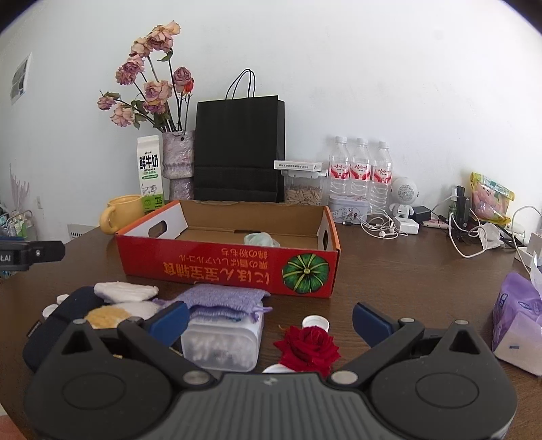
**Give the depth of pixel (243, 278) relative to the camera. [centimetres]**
~33.0 centimetres

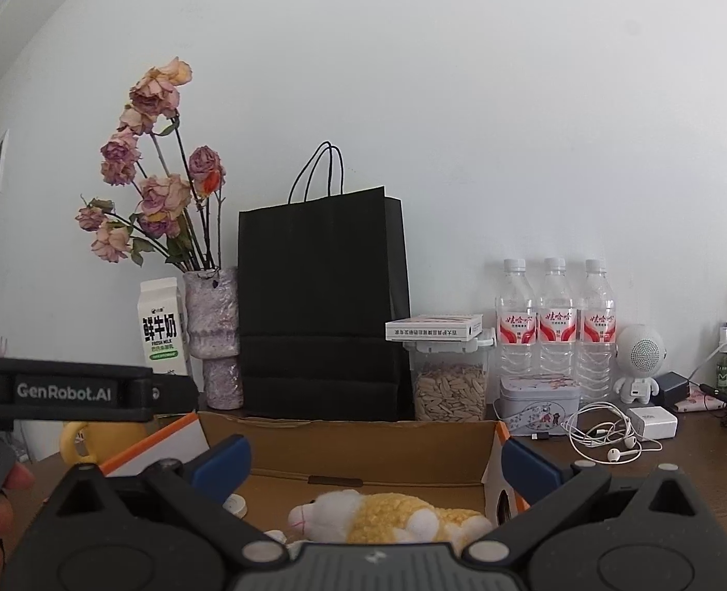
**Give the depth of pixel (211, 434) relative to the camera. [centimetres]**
~38.9 centimetres

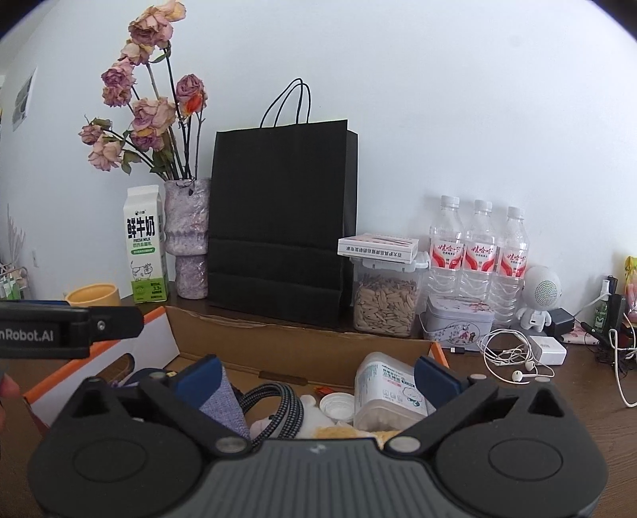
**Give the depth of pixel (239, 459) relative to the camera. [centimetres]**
~5.1 centimetres

